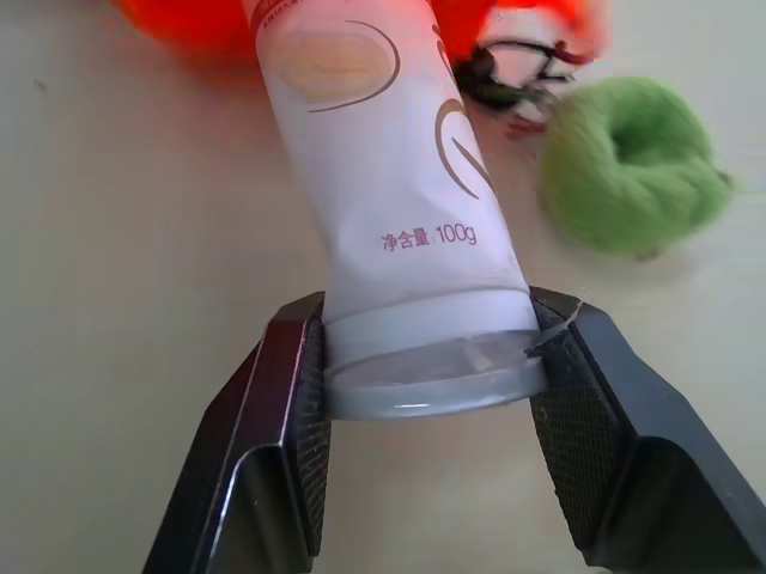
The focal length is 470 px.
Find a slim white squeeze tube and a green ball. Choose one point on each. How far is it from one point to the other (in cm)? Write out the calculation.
Slim white squeeze tube: pixel (432, 323), depth ≈ 7.5 cm
Green ball: pixel (631, 182), depth ≈ 12.7 cm
Gap in the image plane ≈ 7.0 cm
Depth gap = 12.7 - 7.5 = 5.2 cm
Total distance = √(gap in the image plane² + depth gap²) = √(7.0² + 5.2²) = 8.7 cm
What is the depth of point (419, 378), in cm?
7.1
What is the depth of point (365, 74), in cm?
9.5
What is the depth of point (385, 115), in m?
0.092
